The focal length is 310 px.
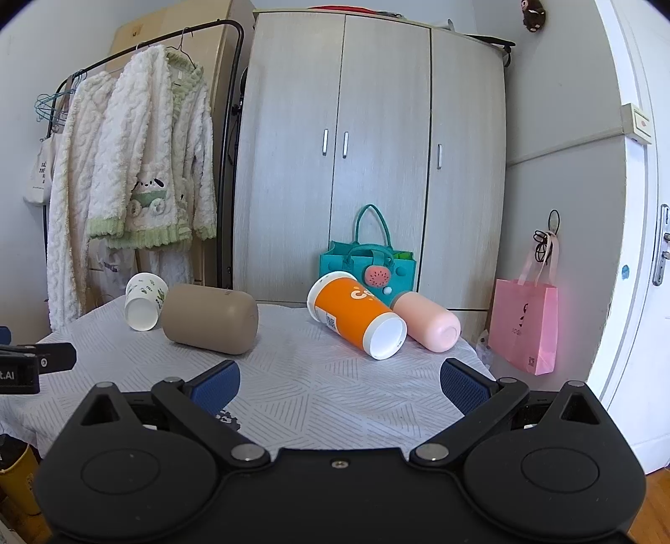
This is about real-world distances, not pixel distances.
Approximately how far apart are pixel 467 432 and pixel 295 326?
15.69 inches

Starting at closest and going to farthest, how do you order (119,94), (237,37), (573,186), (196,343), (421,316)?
(196,343)
(421,316)
(119,94)
(573,186)
(237,37)

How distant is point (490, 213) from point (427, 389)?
1055 millimetres

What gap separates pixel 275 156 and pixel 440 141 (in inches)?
24.15

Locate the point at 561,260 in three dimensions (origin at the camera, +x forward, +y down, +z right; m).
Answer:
(0.764, -0.098, 0.681)

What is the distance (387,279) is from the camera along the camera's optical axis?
92.7cm

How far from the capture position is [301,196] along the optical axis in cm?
105.6

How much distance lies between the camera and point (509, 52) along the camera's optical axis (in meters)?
0.905

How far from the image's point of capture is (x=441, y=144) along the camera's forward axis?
1038 millimetres

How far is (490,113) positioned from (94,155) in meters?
1.476

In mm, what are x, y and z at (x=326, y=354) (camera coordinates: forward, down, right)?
(374, 75, -12)

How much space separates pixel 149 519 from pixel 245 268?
3.679ft

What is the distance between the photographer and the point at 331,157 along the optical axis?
102.8 cm

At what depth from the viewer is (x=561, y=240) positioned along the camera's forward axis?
76.6 centimetres

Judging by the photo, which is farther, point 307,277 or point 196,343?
point 307,277

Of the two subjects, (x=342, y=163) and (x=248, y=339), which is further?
(x=342, y=163)

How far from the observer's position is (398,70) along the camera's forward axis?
951 mm

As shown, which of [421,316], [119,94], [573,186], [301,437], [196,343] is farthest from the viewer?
[573,186]

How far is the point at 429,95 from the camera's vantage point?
3.225ft

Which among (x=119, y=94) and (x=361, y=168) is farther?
(x=361, y=168)

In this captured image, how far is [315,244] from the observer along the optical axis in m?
1.102

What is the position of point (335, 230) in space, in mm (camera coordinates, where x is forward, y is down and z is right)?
(1094, -220, -4)

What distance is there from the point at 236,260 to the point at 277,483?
43.95 inches
